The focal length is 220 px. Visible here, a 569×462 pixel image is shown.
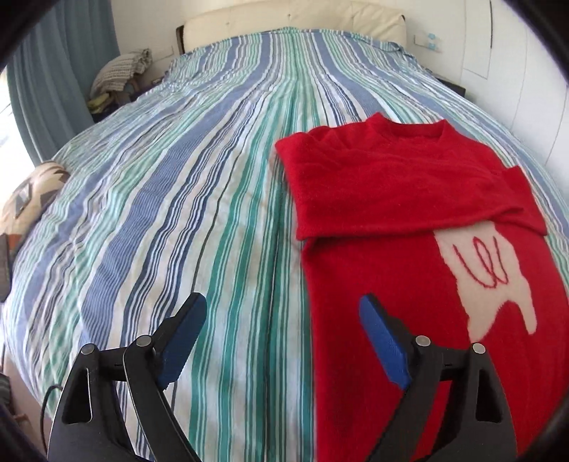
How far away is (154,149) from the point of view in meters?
0.304

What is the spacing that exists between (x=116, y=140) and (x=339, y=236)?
559mm

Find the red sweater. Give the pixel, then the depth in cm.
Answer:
(408, 198), 16.8 cm

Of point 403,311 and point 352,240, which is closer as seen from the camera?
point 403,311

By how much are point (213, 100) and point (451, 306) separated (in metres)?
0.602

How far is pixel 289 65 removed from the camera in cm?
79.1

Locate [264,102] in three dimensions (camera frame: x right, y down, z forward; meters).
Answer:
(-0.034, -0.271, 0.390)

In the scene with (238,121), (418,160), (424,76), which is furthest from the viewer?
(424,76)

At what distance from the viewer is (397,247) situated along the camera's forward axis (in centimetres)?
15.1

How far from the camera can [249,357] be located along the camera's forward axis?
0.117 m

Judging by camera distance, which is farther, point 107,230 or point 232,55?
point 232,55

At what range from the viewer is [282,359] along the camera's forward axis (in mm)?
116

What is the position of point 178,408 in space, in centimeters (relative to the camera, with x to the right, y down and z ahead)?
(-6.5, 11.0, 9.4)

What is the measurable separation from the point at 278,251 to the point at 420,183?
15.4cm

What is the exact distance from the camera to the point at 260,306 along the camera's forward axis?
0.455 feet

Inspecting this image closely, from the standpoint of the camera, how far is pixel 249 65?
2.782ft

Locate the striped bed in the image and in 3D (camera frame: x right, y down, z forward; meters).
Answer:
(177, 177), at (-0.127, -0.070, 0.240)

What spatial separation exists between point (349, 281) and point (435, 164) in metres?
0.192

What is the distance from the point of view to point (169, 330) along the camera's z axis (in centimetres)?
7.4
